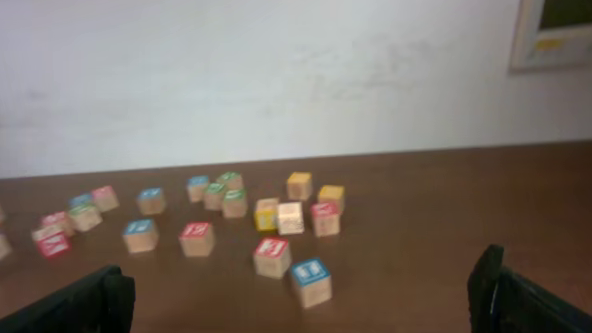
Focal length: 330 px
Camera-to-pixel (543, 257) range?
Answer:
roughly 35 cm
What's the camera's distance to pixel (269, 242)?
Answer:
roughly 37 cm
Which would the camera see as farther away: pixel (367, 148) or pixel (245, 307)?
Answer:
pixel (367, 148)
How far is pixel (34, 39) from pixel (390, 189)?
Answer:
roughly 69 cm
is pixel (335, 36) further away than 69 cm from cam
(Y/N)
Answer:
N
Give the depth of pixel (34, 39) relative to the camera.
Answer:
roughly 57 cm
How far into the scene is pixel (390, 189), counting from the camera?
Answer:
roughly 51 cm
